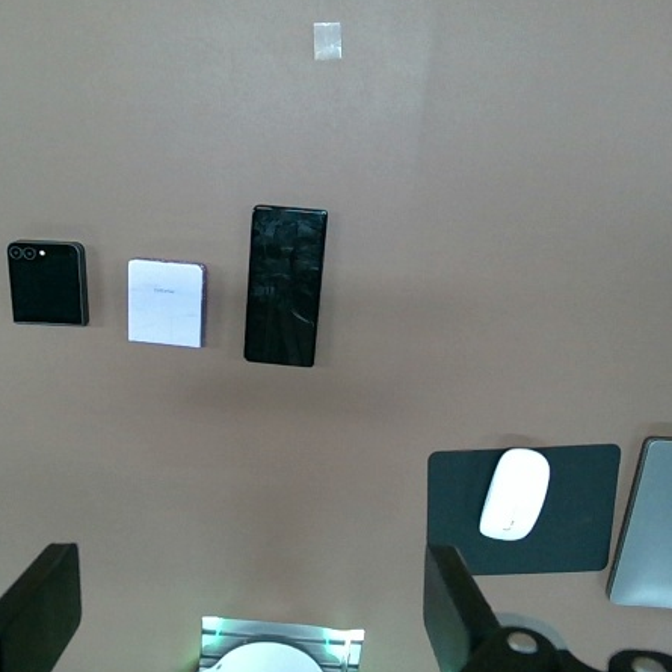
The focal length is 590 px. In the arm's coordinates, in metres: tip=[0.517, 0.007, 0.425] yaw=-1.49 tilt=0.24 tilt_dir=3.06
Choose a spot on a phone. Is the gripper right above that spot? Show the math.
Phone: pixel (287, 254)
Going straight down, the gripper lands at: (295, 261)
Offset right in the picture ≈ -0.008 m
Offset up in the picture ≈ 0.008 m
Picture right, in the arm's axes = (cos(yaw), sin(yaw)) = (cos(-1.49), sin(-1.49)) = (0.081, -0.997)
Picture up, in the arm's axes = (-sin(yaw), cos(yaw)) = (0.997, 0.081)
Move = offset right × picture right + offset up × picture up = -0.008 × (0.081, -0.997) + 0.008 × (0.997, 0.081) = (0.007, 0.009) m
Goal = tip + move = (0.517, 0.007) + (0.007, 0.009) = (0.524, 0.016) m
Distance to move = √(0.007² + 0.009²) = 0.011 m
Lined up (within 0.02 m)? 0.011 < 0.02, so yes
